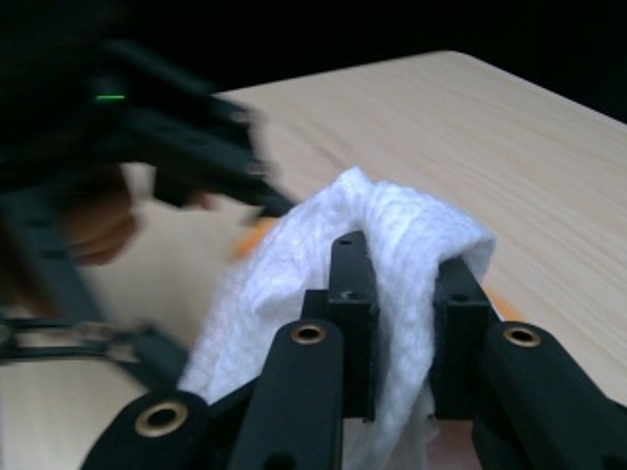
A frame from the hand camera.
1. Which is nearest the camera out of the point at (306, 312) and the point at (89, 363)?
The point at (306, 312).
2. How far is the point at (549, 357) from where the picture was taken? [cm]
About 6.0 centimetres.
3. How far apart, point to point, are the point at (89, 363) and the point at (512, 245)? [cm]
About 27.8 centimetres.
